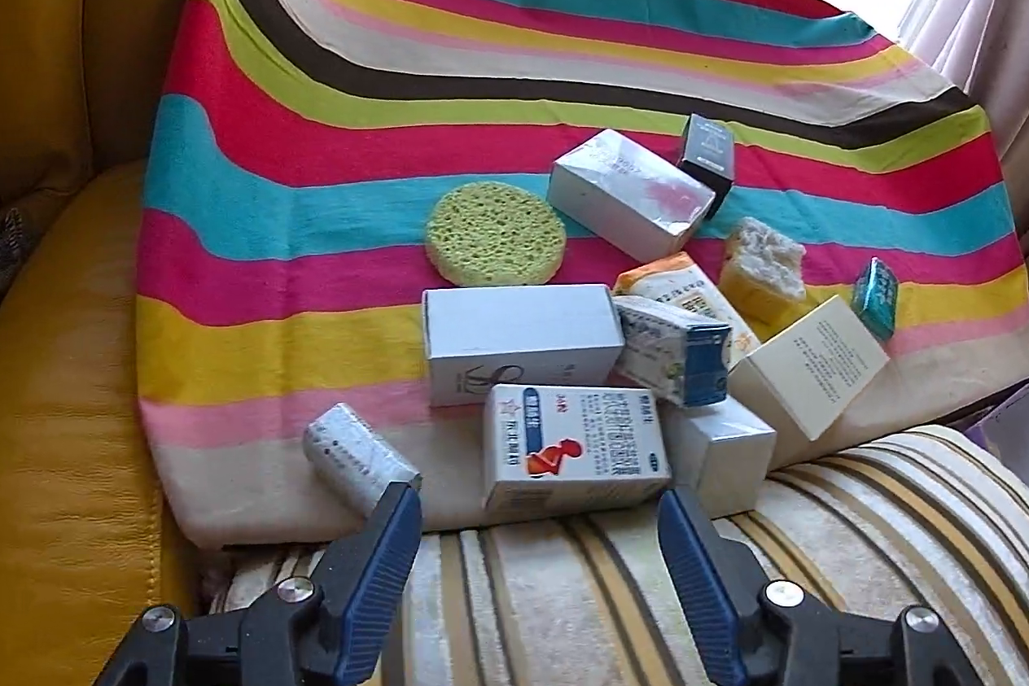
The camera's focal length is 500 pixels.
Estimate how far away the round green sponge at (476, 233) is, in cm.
27.6
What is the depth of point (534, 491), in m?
0.177
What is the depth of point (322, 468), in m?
0.179
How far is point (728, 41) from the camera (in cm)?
55.1
